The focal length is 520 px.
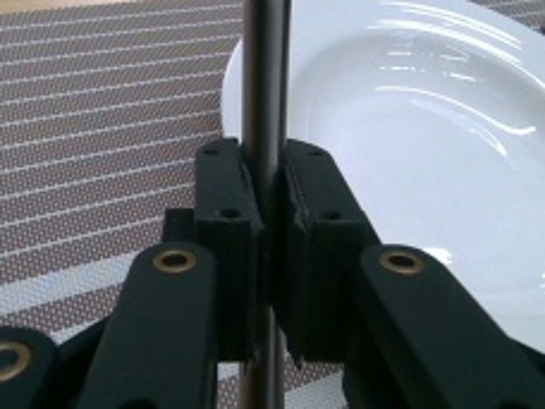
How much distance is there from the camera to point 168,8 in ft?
0.931

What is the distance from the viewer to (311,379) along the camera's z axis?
0.189 meters

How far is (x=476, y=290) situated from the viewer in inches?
8.68

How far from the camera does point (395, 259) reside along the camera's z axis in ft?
0.258

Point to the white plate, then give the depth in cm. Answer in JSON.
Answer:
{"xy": [486, 144], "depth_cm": 27.1}

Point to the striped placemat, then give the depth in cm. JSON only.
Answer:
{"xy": [41, 120], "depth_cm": 22.2}

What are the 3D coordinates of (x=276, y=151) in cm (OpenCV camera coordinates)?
(0.0, -1.0, 9.7)

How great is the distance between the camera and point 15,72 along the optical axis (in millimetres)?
233

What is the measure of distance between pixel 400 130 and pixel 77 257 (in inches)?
6.44

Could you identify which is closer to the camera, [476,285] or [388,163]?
[476,285]

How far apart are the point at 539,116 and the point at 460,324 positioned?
0.244 meters

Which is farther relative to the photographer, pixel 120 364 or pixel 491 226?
pixel 491 226

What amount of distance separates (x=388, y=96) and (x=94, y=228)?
161 mm

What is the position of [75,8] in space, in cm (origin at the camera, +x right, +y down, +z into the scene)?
(-10.6, -10.6, 26.8)

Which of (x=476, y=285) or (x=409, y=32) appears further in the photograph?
(x=409, y=32)

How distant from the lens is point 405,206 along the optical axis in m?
0.237

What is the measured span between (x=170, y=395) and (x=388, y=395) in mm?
36

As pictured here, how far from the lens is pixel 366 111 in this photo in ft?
0.861

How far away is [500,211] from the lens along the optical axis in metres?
0.248
